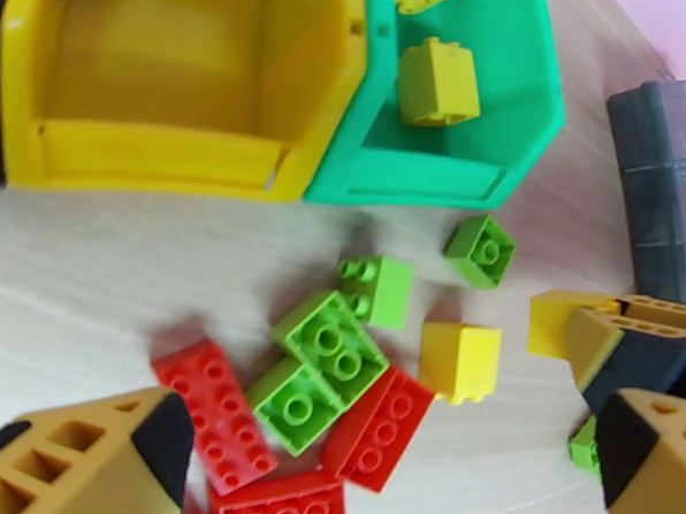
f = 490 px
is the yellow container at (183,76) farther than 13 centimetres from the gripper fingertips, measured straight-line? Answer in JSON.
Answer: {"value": true}
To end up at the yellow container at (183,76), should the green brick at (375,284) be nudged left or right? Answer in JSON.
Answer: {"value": "left"}
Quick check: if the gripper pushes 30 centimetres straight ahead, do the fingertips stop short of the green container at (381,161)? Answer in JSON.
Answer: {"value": false}
